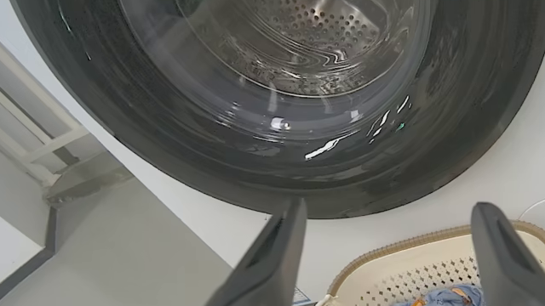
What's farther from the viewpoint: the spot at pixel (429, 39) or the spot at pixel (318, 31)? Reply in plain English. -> Of the spot at pixel (429, 39) and the spot at pixel (318, 31), the one with the larger depth is the spot at pixel (318, 31).
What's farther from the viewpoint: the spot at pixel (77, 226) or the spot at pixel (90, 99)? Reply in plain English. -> Of the spot at pixel (77, 226) and the spot at pixel (90, 99), the one with the larger depth is the spot at pixel (77, 226).
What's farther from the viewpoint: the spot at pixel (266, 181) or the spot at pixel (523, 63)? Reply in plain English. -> Of the spot at pixel (266, 181) and the spot at pixel (523, 63), the one with the larger depth is the spot at pixel (266, 181).
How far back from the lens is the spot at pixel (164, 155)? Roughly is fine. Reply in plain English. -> In this image, the depth of the spot at pixel (164, 155) is roughly 499 mm.
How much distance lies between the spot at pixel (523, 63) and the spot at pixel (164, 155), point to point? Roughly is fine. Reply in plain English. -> The distance separating the spot at pixel (523, 63) and the spot at pixel (164, 155) is roughly 377 mm.
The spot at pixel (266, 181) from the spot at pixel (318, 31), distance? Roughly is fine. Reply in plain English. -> From the spot at pixel (266, 181) to the spot at pixel (318, 31) it is 172 mm.
